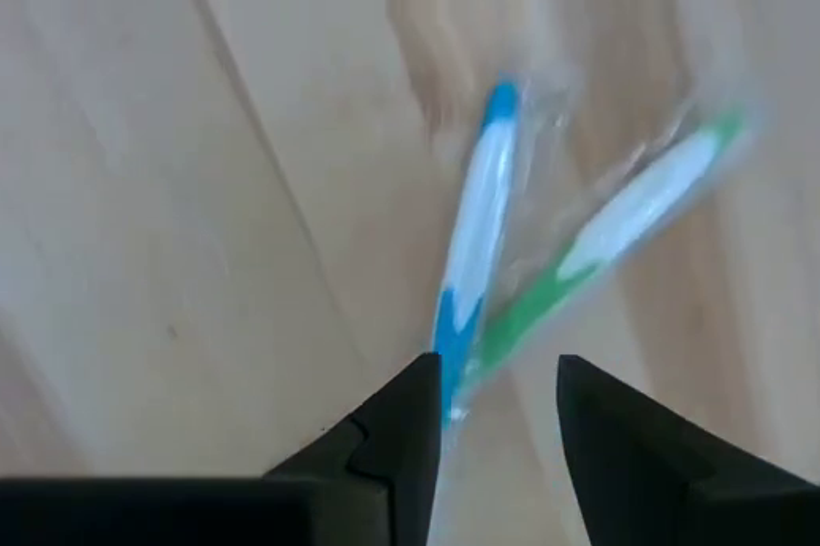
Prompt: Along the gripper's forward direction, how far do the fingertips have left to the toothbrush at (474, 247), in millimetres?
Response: Measured along the approach axis, the fingertips are short of the toothbrush at (474, 247) by 55 mm.

